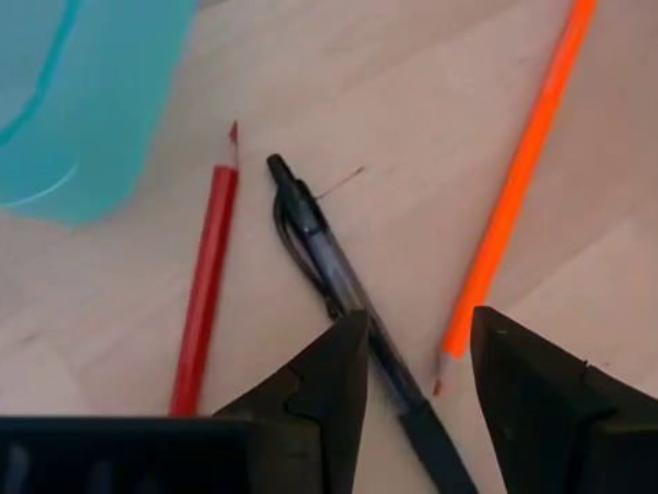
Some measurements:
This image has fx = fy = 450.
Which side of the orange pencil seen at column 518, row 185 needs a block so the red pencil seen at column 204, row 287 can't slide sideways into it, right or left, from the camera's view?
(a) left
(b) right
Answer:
(a) left
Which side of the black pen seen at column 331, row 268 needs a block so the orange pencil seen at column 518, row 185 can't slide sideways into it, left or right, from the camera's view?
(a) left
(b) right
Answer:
(b) right
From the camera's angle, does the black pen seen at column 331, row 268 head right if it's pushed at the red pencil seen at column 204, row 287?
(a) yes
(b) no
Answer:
(b) no
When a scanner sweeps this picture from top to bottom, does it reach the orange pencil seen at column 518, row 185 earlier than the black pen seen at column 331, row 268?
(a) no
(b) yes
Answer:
(b) yes
